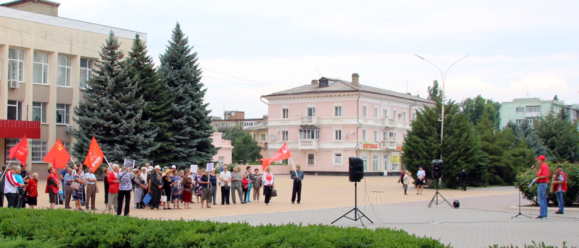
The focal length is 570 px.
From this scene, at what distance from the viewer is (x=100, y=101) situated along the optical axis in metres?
37.6

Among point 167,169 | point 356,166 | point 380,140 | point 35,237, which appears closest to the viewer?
point 35,237

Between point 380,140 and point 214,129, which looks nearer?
point 214,129

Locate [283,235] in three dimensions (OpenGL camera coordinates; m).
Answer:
(-0.07, -1.22, -6.23)

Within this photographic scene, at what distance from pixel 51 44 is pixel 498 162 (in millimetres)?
35905

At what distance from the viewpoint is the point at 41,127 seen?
137 feet

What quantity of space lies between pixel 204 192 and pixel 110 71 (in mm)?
19270

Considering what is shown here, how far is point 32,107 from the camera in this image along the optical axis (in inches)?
1635

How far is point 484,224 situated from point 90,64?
119 ft

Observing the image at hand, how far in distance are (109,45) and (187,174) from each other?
19.9 meters

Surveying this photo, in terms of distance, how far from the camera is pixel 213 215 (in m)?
18.5

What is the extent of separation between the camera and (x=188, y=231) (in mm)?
6766

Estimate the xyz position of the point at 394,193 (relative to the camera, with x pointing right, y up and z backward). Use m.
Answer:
(6.28, -4.20, -34.18)

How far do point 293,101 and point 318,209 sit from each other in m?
53.6

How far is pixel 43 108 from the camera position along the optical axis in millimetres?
42367

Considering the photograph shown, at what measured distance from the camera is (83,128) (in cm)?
3860

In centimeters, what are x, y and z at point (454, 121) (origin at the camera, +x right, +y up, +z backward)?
(1191, 16, -4122)

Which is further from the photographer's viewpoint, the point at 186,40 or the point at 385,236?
the point at 186,40

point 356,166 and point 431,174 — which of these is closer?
point 356,166

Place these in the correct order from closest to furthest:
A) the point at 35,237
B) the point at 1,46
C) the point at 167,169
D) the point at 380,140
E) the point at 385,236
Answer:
the point at 385,236 < the point at 35,237 < the point at 167,169 < the point at 1,46 < the point at 380,140

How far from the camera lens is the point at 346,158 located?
7070cm

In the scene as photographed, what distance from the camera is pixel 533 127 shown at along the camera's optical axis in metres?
66.4

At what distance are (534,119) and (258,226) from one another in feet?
215
